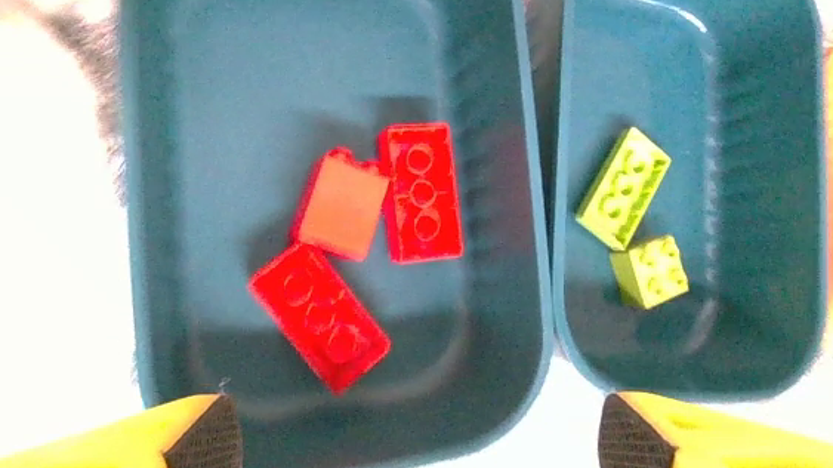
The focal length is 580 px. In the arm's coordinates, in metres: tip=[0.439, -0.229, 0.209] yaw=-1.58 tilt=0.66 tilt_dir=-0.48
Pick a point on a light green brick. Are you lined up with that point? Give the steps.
Light green brick: at (617, 200)
Spot straight below the gripper: (288, 335)
Offset right in the image ≈ 0.181 m
Offset up in the image ≈ 0.067 m
Image right, in the arm's axes = (cos(yaw), sin(yaw)) = (cos(-1.58), sin(-1.58)) = (-0.009, -1.000)
Image up, in the arm's axes = (-sin(yaw), cos(yaw)) = (1.000, -0.009)
Move = offset right × image right + offset up × image up = 0.181 × (-0.009, -1.000) + 0.067 × (1.000, -0.009) = (0.065, -0.182) m
Target = tip + move = (0.439, -0.229) + (0.065, -0.182) = (0.504, -0.411) m
Distance to move = √(0.065² + (-0.182)²) = 0.193 m
Lined up (within 0.02 m)? 0.193 ≥ 0.02, so no
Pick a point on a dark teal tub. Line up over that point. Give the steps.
Dark teal tub: at (311, 8)
Spot straight below the gripper: (288, 335)
Offset right in the image ≈ 0.011 m
Offset up in the image ≈ 0.160 m
Image right, in the arm's axes = (cos(yaw), sin(yaw)) = (cos(-1.58), sin(-1.58)) = (-0.009, -1.000)
Image up, in the arm's axes = (-sin(yaw), cos(yaw)) = (1.000, -0.009)
Move = offset right × image right + offset up × image up = 0.011 × (-0.009, -1.000) + 0.160 × (1.000, -0.009) = (0.160, -0.012) m
Target = tip + move = (0.439, -0.229) + (0.160, -0.012) = (0.599, -0.241) m
Distance to move = √(0.160² + (-0.012)²) = 0.160 m
Lined up to begin with (within 0.02 m)? 0.160 ≥ 0.02, so no
